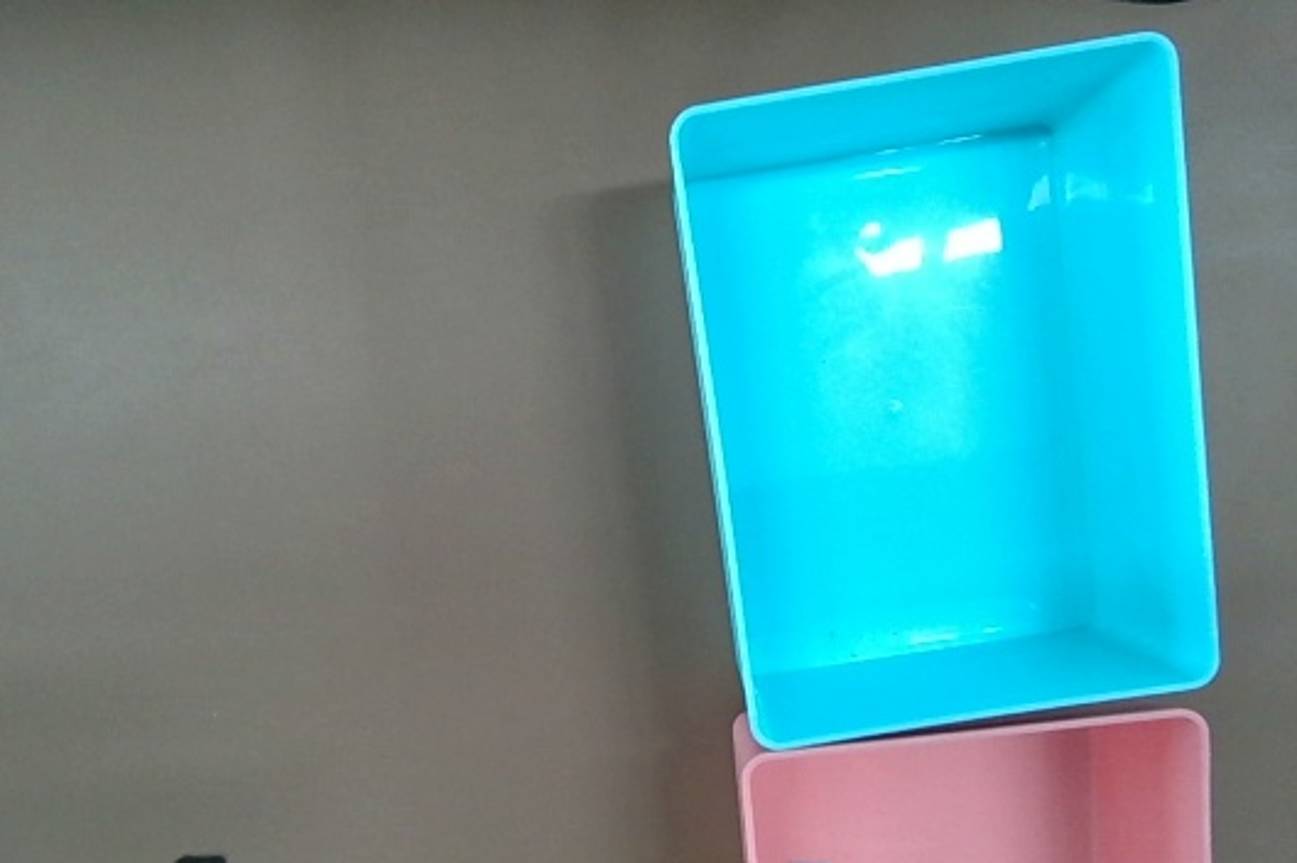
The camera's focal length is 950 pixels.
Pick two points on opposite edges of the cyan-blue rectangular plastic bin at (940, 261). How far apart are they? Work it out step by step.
Real span ≈ 32.3 cm
Edge pixels: (918, 72), (1006, 711)
Apparent span = √((1006 - 918)² + (711 - 72)²) = 645 px
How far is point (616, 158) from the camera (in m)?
0.551
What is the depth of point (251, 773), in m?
0.597
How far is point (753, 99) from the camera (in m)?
0.451
